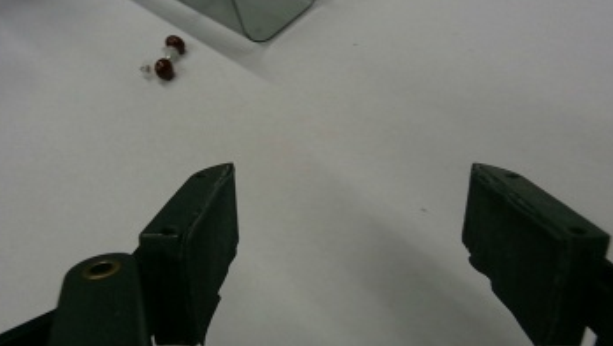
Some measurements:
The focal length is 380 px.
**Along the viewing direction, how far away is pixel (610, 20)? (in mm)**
180 millimeters

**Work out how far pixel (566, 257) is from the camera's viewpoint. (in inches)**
2.5 inches

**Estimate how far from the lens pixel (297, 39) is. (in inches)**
8.3 inches

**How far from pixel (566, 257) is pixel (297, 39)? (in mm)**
180 millimeters

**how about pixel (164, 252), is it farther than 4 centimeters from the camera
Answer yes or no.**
yes

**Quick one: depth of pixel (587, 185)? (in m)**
0.140 meters

